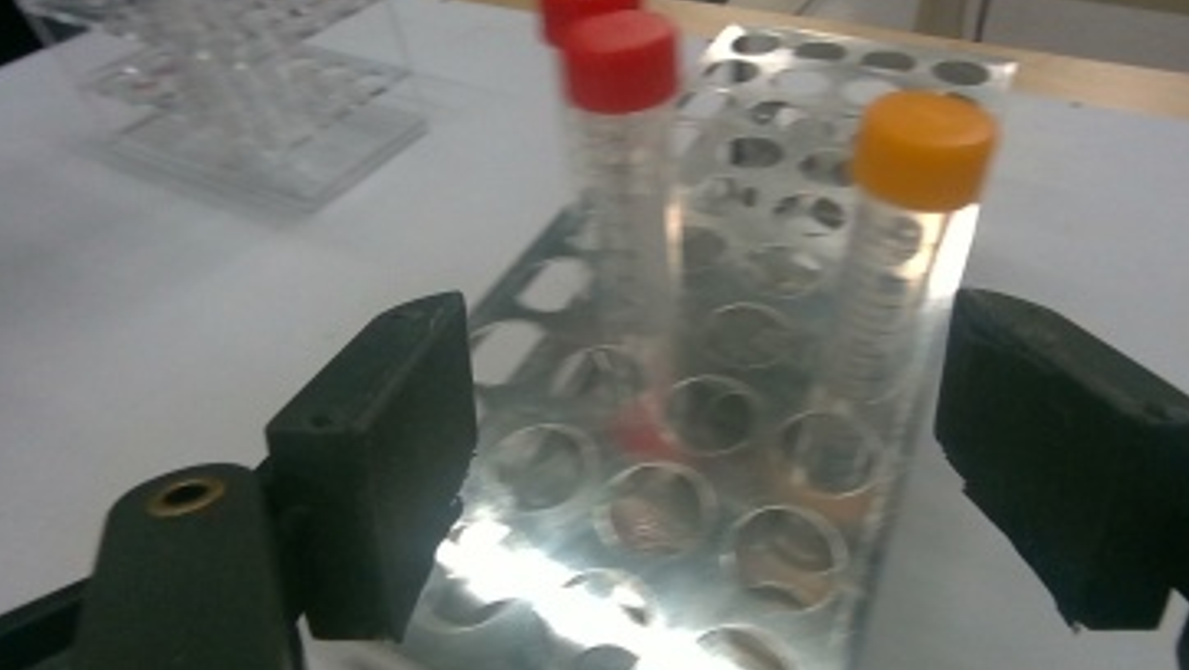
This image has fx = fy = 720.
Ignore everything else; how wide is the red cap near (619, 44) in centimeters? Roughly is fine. 2 cm
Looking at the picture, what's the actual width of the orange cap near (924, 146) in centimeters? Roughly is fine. 2 cm
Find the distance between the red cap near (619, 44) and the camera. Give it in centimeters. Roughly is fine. 12 cm
